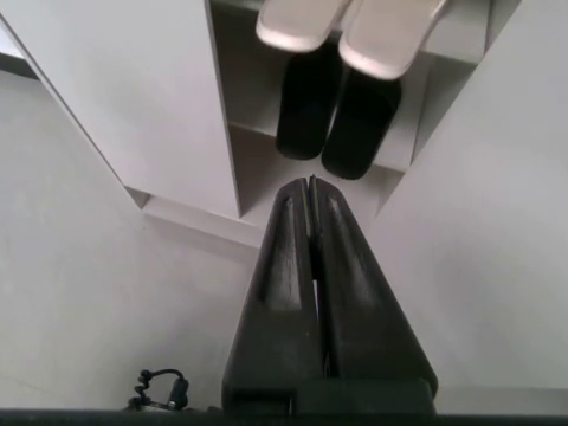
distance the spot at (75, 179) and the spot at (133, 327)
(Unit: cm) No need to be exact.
45 centimeters.
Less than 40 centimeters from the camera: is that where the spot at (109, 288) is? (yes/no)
No.
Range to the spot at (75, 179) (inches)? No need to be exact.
42 inches.
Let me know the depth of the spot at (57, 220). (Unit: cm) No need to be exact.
101 centimeters.
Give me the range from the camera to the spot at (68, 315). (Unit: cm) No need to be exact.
92 centimeters.
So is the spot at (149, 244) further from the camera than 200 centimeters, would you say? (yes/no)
No.
